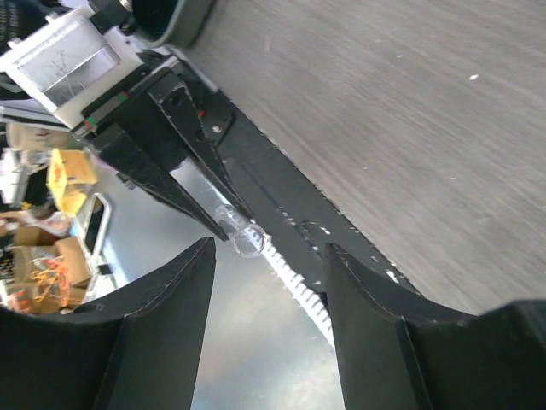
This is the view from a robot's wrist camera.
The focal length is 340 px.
The point at (399,376) is how far from the camera?
1: 4.2 centimeters
2: 6.2 centimeters
Answer: 2: 6.2 centimeters
which one closer to camera, the point at (362,247) or the point at (130,382)?
1: the point at (130,382)
2: the point at (362,247)
Answer: 1: the point at (130,382)
Can you tell me whether the point at (101,152) or the point at (328,164) is closer to the camera?
1: the point at (101,152)
2: the point at (328,164)
Answer: 1: the point at (101,152)
What's the depth to the point at (207,376)?
1: 88.8 centimeters
2: 56.0 centimeters
3: 35.3 centimeters
4: 22.3 centimeters
Answer: 2: 56.0 centimeters
I'd like the distance from the camera to the point at (468,50).
1: 31.6 centimeters
2: 19.4 centimeters
Answer: 1: 31.6 centimeters
Give an estimate of the distance between the point at (130,382) and the point at (399,376).
1: 7.5 centimeters
2: 5.3 centimeters
Answer: 2: 5.3 centimeters
What is the direct line distance between the point at (362,247) and the point at (207,376)?
1: 36.5 centimeters
2: 18.9 centimeters
Answer: 1: 36.5 centimeters
